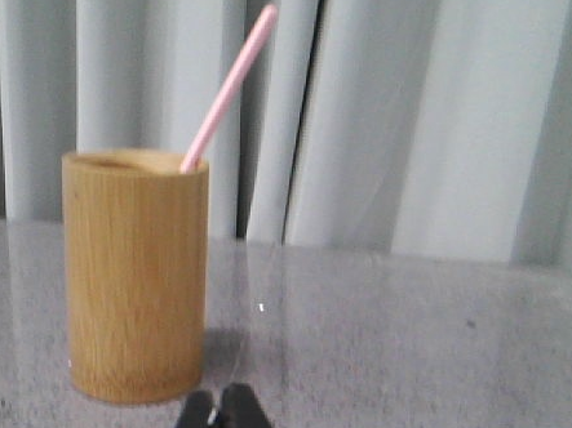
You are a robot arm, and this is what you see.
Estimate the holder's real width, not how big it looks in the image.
7.5 cm
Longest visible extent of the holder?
15.0 cm
